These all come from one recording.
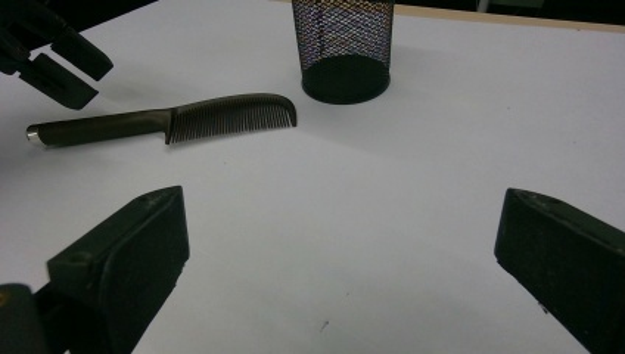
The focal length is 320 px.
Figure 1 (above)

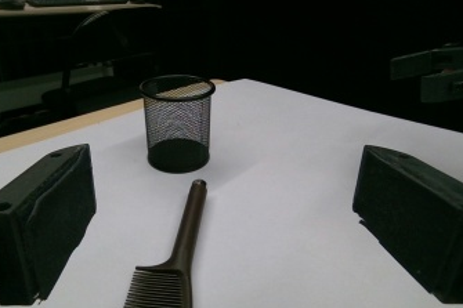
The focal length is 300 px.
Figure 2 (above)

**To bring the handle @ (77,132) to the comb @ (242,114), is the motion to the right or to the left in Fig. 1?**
right

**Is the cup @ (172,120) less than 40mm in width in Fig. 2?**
No

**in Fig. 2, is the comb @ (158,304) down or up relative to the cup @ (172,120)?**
down

